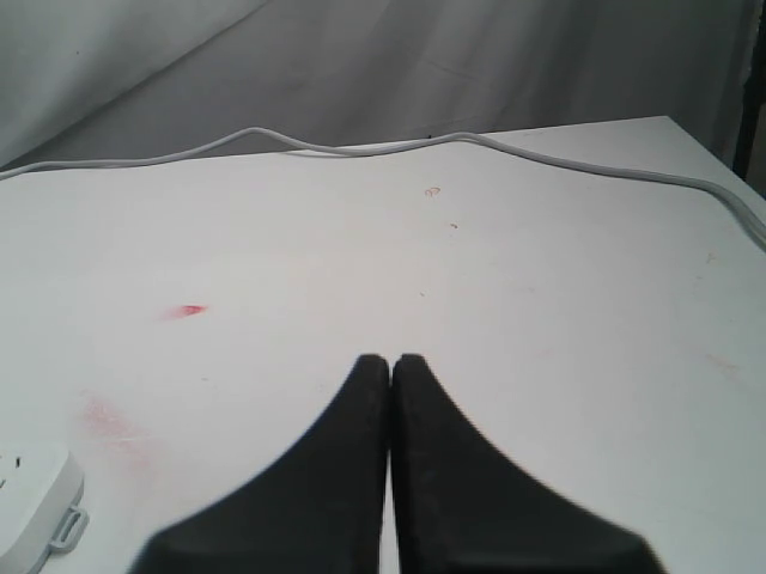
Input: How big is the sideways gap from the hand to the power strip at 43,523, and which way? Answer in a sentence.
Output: I need to move sideways to line up with the power strip at 43,523, and the move is 161 millimetres to the left.
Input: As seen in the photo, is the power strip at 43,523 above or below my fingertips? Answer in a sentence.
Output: The power strip at 43,523 appears below the fingertips in the photo.
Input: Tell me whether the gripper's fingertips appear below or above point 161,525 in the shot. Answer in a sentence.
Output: In the shot, the gripper's fingertips are above point 161,525.
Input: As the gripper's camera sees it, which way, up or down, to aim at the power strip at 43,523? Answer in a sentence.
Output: In image space, the end effector points at the power strip at 43,523 after moving down.
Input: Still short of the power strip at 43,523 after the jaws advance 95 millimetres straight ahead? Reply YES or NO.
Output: YES
